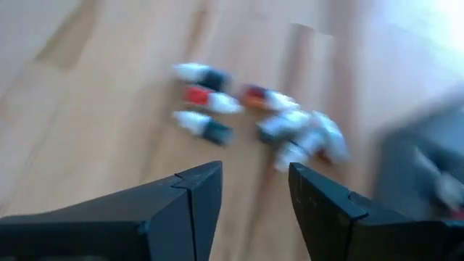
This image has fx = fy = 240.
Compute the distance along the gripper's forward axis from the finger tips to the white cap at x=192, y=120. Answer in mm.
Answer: 88 mm
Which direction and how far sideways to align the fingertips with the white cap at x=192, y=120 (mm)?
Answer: Left: 47 mm
